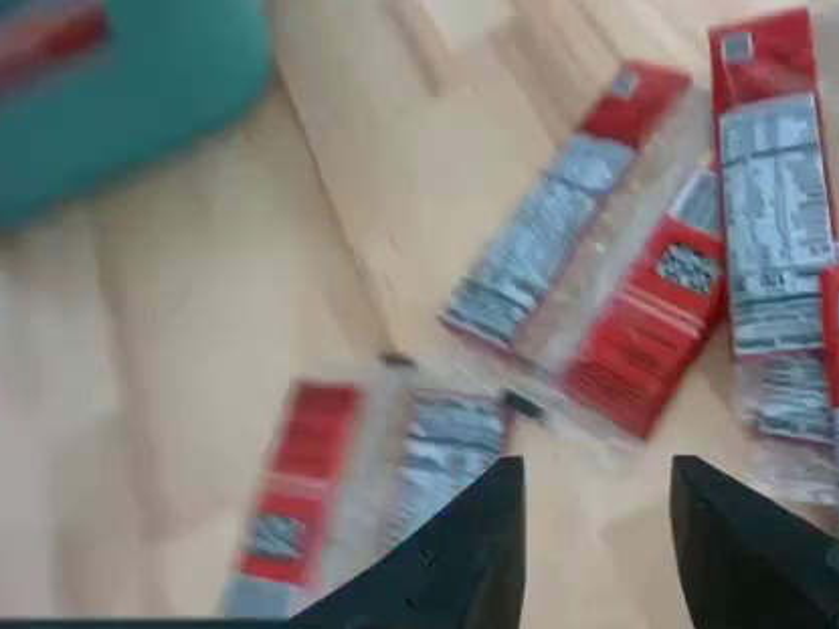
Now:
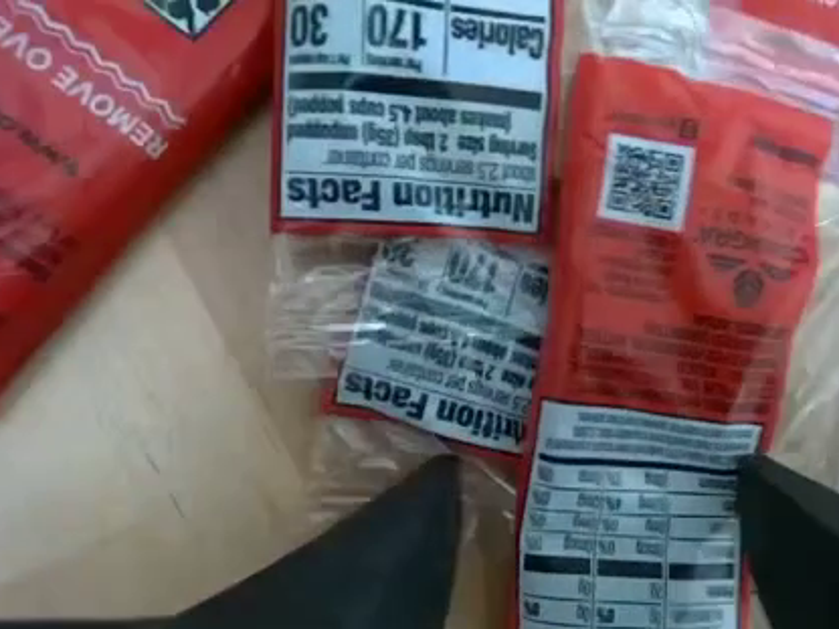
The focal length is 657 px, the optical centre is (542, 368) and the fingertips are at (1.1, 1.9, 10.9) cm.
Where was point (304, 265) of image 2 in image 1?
[747, 374]
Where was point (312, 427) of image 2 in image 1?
[757, 443]
